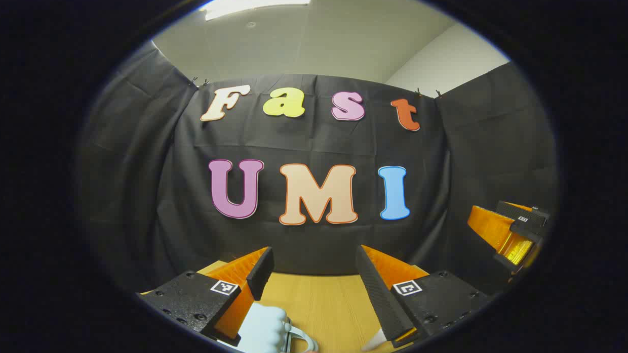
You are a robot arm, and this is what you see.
[request] What's the distance to the spot at 295,138 from the camera position? (Unit: millimeters)
[reply] ~696 millimeters.
[request] What's the distance to the spot at 405,228 from the camera position? (Unit: millimeters)
[reply] ~656 millimeters.
[request] What's the distance to the spot at 342,276 from the camera position? (Unit: millimeters)
[reply] ~608 millimeters.
[request] What's the distance to the spot at 292,86 from the camera position? (Unit: millimeters)
[reply] ~753 millimeters.
[request] What's the distance to the spot at 404,99 from the camera position? (Unit: millimeters)
[reply] ~745 millimeters.
